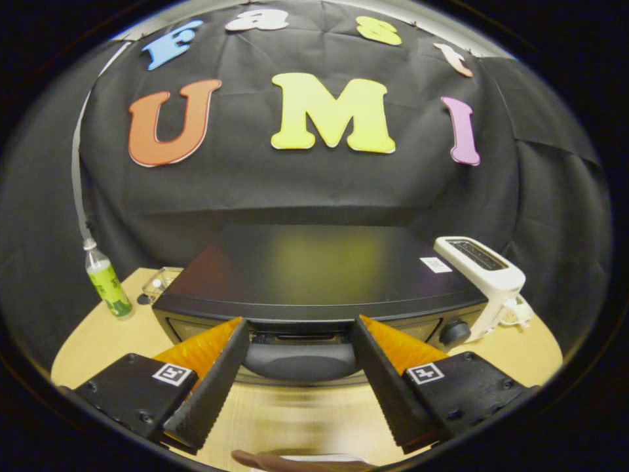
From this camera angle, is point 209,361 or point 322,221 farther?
point 322,221

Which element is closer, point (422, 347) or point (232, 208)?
point (422, 347)

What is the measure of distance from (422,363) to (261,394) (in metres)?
0.257

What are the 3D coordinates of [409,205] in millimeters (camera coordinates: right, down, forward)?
(273, -102, 571)

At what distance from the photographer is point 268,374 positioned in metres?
0.116

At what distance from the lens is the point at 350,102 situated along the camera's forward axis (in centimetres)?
49.4

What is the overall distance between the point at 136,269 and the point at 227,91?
69.1 centimetres

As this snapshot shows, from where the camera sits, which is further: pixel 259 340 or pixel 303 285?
pixel 303 285

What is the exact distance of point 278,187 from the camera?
20.26 inches

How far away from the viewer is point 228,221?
513 millimetres

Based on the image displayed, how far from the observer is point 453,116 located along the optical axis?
505mm

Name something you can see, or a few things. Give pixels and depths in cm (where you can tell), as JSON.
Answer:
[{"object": "rounded dark handle", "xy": [299, 360], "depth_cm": 12.1}, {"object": "wooden worktop", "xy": [94, 341]}]

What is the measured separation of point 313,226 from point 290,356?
0.810ft

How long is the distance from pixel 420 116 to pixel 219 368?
775 mm

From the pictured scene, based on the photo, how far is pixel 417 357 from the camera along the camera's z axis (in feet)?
0.269

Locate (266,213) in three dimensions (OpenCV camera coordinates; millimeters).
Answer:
(-117, -65, 521)

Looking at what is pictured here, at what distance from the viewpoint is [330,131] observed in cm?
50.5

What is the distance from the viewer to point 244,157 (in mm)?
484
